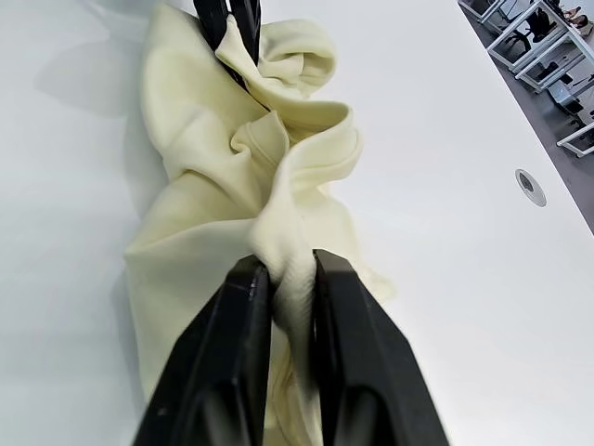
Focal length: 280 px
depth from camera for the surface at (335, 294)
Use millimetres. I'd estimate 66 millimetres.
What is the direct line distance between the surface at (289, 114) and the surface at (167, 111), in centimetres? Estimated: 6.6 centimetres.
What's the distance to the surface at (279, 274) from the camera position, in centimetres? Looks like 7.7 centimetres.
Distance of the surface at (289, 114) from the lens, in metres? About 0.161 metres.
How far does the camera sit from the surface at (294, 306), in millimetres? Its depth is about 76 millimetres.
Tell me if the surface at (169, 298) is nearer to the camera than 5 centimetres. No
